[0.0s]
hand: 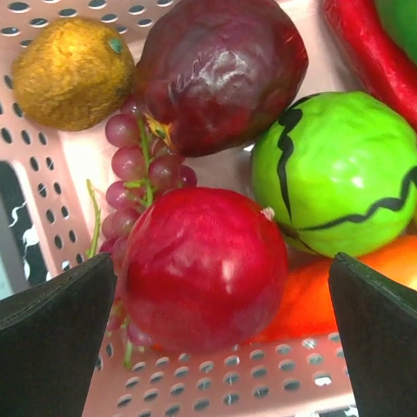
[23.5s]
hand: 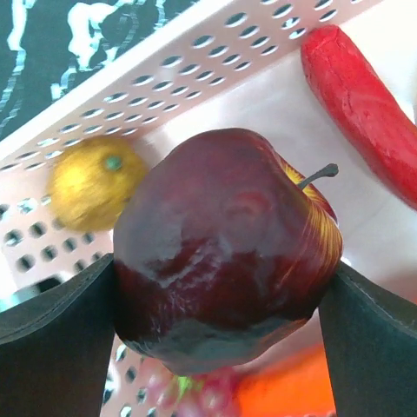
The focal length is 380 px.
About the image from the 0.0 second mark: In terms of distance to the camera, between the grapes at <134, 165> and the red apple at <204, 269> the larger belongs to the grapes.
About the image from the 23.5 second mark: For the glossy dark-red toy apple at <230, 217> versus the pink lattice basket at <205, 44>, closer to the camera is the glossy dark-red toy apple.
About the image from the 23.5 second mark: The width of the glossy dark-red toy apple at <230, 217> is 3.1 inches.
